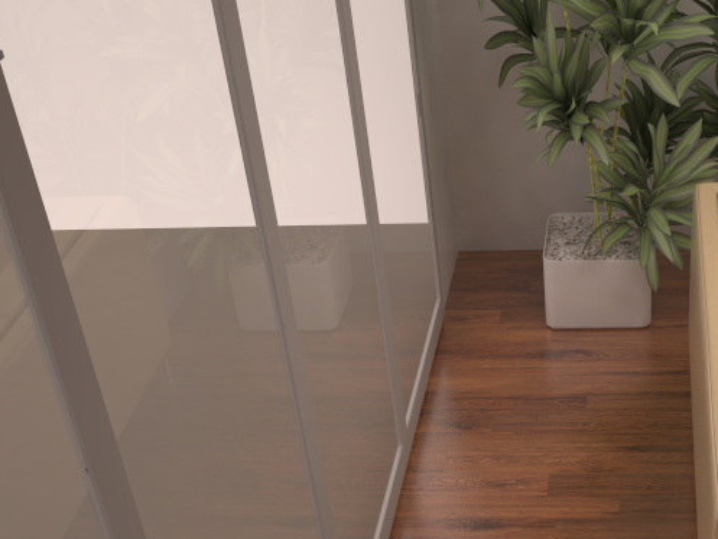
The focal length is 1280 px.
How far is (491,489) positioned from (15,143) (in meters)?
2.79

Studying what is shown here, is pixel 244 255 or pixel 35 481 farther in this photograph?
pixel 244 255

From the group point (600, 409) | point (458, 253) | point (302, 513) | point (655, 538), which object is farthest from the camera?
point (458, 253)

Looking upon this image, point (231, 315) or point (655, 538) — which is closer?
point (231, 315)

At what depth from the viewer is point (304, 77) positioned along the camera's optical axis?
3284 mm

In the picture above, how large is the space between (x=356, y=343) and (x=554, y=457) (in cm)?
104

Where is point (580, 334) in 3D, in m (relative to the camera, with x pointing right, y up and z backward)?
(0.88, -0.25, -5.10)

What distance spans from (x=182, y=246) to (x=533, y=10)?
280cm

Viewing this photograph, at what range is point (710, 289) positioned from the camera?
12.1 ft

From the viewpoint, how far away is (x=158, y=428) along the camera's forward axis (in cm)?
223

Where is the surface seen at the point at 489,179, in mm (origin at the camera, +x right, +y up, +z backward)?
(568, 385, -5670)

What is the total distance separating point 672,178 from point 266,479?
2.49 meters

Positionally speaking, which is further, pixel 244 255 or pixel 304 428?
pixel 304 428

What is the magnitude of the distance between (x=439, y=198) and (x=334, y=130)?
6.01 feet

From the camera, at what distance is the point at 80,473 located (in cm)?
192

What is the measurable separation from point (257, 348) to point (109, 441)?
2.70 feet

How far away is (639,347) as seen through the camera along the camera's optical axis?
4.96 metres

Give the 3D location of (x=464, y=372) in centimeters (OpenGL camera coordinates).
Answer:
(41, -39, -496)

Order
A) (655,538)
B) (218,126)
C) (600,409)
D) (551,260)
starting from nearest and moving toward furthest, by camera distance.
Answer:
(218,126)
(655,538)
(600,409)
(551,260)

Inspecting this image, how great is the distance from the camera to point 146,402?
2189 millimetres

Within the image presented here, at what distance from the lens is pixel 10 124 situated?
70.2 inches

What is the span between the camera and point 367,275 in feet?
12.9

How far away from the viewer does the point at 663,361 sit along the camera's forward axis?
15.9 ft
